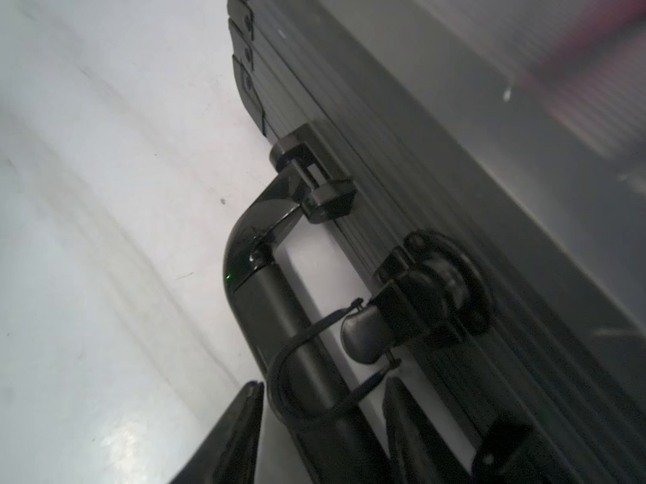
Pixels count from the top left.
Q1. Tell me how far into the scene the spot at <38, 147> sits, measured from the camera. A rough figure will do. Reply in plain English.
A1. Around 15 cm.

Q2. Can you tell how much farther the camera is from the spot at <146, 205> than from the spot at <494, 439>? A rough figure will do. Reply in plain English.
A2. The gap is 6 cm.

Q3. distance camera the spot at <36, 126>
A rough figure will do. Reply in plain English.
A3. About 15 cm.

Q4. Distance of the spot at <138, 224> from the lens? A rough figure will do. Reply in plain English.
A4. About 14 cm.

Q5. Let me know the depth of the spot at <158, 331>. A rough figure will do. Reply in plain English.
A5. That's 12 cm.

